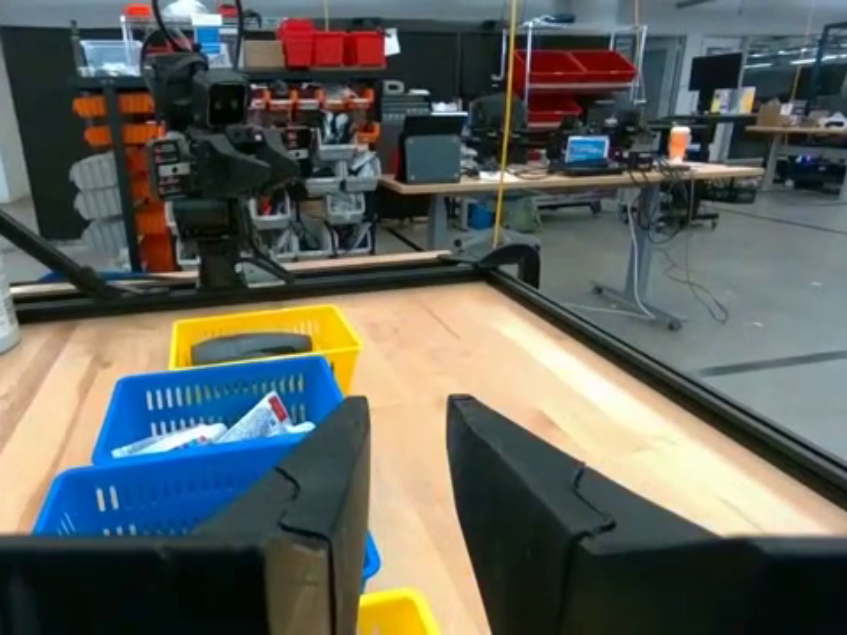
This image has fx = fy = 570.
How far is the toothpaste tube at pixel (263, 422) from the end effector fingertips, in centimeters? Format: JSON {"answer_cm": 31.7}
